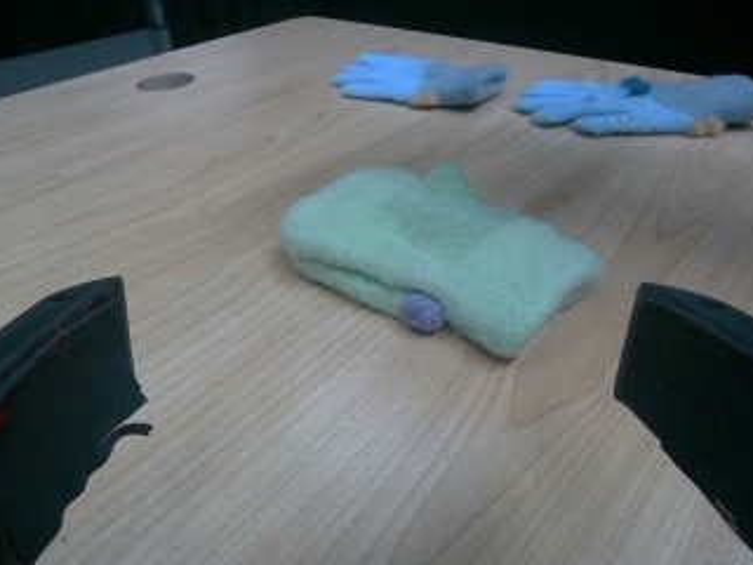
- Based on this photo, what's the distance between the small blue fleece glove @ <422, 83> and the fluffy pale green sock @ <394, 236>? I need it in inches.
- Roughly 8.3 inches.
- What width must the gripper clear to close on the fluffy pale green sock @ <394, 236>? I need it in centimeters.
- Roughly 10.4 centimeters.
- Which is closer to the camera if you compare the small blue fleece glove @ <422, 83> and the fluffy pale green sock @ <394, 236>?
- The fluffy pale green sock.
